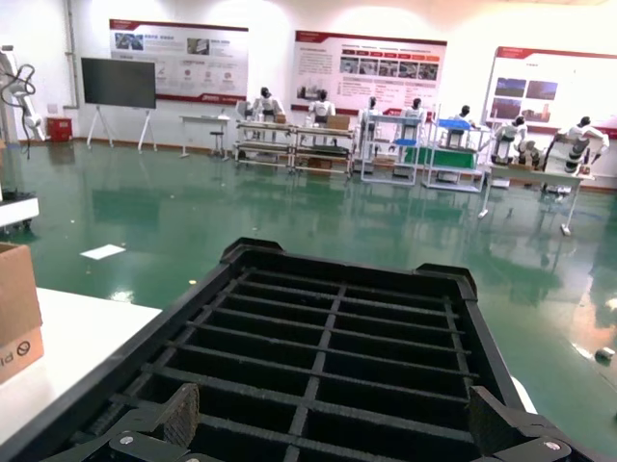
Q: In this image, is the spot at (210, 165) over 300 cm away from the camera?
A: yes
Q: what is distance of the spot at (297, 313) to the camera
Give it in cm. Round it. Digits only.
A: 47
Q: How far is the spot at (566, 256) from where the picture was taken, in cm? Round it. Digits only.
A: 351
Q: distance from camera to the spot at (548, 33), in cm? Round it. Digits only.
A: 537
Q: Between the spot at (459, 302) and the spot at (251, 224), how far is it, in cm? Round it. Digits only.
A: 318
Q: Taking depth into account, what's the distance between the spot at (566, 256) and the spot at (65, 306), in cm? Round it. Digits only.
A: 403
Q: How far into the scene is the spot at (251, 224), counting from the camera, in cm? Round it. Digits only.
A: 354
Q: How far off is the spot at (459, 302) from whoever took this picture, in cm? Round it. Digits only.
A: 46
